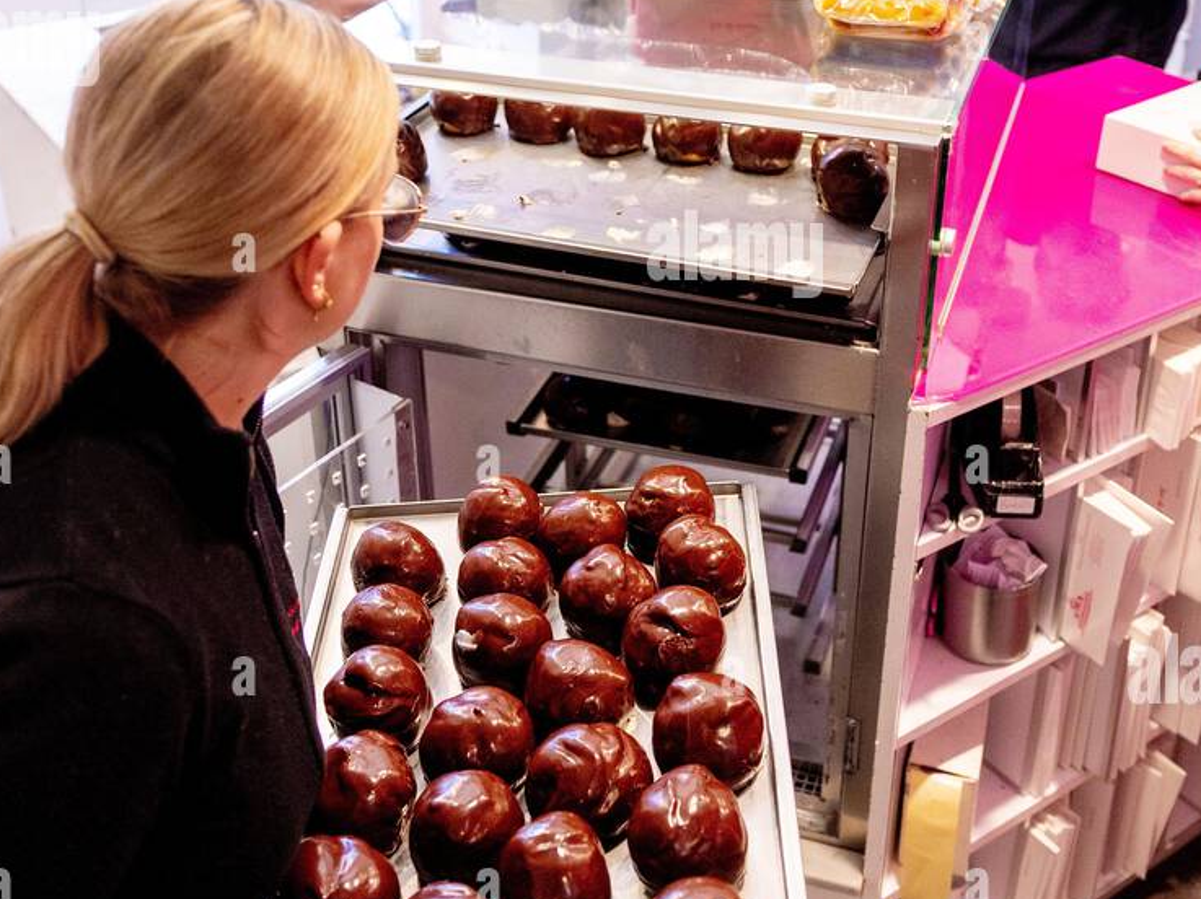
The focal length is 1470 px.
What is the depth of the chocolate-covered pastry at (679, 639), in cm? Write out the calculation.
Endpoints: (626, 666), (720, 610)
Real span ≈ 11.9 cm
Span in pixels = √((720 - 626)² + (666 - 610)²) = 109 px
Distance = focal length · real span / span in pixels = 1470 · 11.9 / 109 = 160.5 cm
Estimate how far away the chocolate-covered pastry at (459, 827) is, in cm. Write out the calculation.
Endpoints: (409, 821), (525, 821)
Real span ≈ 10.9 cm
Span in pixels = 525 - 409 = 116 px
Distance = focal length · real span / span in pixels = 1470 · 10.9 / 116 = 138.1 cm
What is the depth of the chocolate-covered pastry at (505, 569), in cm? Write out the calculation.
Endpoints: (456, 576), (554, 577)
Real span ≈ 11.2 cm
Span in pixels = √((554 - 456)² + (577 - 576)²) = 98 px
Distance = focal length · real span / span in pixels = 1470 · 11.2 / 98 = 168.0 cm
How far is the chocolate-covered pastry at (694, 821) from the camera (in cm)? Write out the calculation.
Endpoints: (688, 765), (688, 878)
Real span ≈ 10.7 cm
Span in pixels = 878 - 765 = 113 px
Distance = focal length · real span / span in pixels = 1470 · 10.7 / 113 = 139.2 cm
